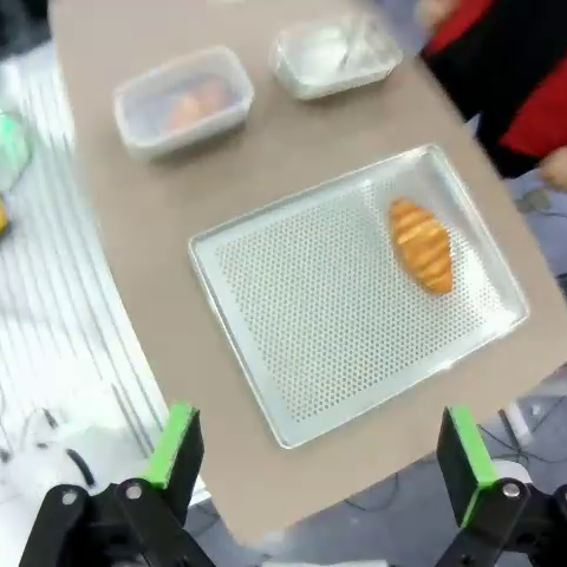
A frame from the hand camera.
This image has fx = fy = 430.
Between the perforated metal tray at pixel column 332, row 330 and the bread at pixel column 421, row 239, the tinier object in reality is the bread.
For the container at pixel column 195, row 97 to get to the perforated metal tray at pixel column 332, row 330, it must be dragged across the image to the right.
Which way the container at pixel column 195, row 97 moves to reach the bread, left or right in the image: right.
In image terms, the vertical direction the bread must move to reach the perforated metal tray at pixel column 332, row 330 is down.
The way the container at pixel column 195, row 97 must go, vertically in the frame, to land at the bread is down.
